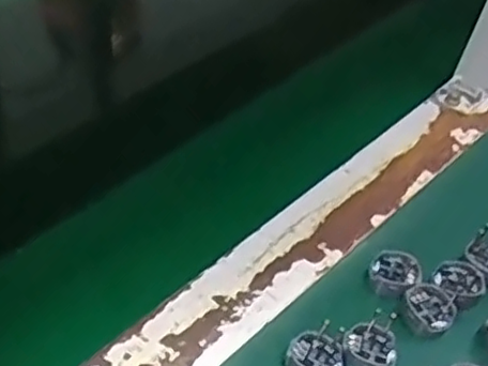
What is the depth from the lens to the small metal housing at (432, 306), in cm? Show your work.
Edge pixels: (401, 310), (457, 310)
Real span across the line of sight ≈ 3.1 cm
Span in the image = 457 - 401 = 56 px
Focal length ≈ 720 px
Distance from the camera = focal length * real span / span in the image = 720 * 3.1 / 56 = 39.9 cm
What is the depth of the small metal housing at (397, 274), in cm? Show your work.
Edge pixels: (366, 274), (421, 274)
Real span across the line of sight ≈ 3.2 cm
Span in the image = 421 - 366 = 55 px
Distance from the camera = focal length * real span / span in the image = 720 * 3.2 / 55 = 41.9 cm
